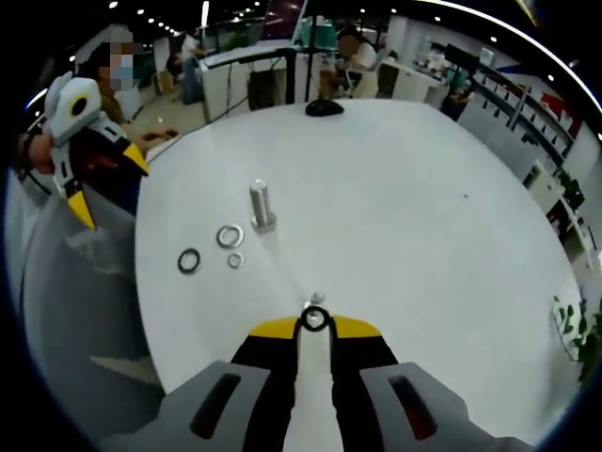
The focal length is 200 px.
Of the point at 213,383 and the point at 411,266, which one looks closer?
the point at 213,383

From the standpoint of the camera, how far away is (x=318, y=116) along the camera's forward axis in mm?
452

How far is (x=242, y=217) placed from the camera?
259 millimetres

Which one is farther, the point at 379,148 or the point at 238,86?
the point at 238,86

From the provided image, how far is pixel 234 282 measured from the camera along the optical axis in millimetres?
207

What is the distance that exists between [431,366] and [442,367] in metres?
0.019

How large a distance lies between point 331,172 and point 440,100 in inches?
137.91

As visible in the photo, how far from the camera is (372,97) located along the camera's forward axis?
5.685 feet

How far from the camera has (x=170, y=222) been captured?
0.247 metres

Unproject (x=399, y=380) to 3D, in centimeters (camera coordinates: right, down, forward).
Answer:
(3.1, 5.1, 4.8)

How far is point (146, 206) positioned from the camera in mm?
262

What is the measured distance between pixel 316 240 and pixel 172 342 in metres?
0.214

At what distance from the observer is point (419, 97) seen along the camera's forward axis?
2090 millimetres

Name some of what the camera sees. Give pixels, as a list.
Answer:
- small washer [315, 318]

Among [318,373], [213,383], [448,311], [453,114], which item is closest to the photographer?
[213,383]

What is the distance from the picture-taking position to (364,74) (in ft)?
4.890

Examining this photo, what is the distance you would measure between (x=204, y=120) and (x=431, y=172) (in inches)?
105.90

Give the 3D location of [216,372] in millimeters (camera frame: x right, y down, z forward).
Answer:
(-31, 49, 50)
